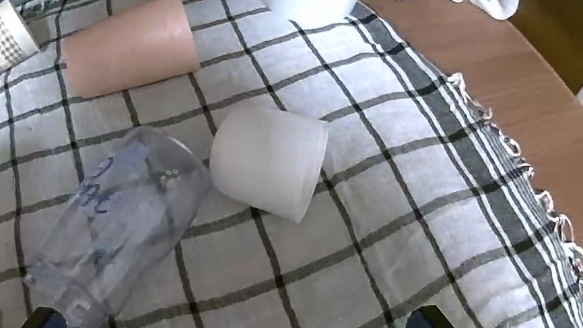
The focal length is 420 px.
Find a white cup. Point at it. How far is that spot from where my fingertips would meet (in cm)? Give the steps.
Where the fingertips would meet: pixel (238, 306), depth ≈ 12.9 cm
White cup: pixel (268, 152), depth ≈ 24.5 cm
Ahead = object depth - fingertip depth = 24.5 - 12.9 = 11.6 cm
Right of the fingertips ≈ 1.9 cm
Down from the fingertips ≈ -6.0 cm
Total distance = sqrt(ahead^2 + right^2 + down^2) = sqrt(11.6^2 + 1.9^2 + (-6.0)^2) = 13.2 cm
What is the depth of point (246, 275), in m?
0.267
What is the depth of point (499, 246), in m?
0.266
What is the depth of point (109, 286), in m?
0.214
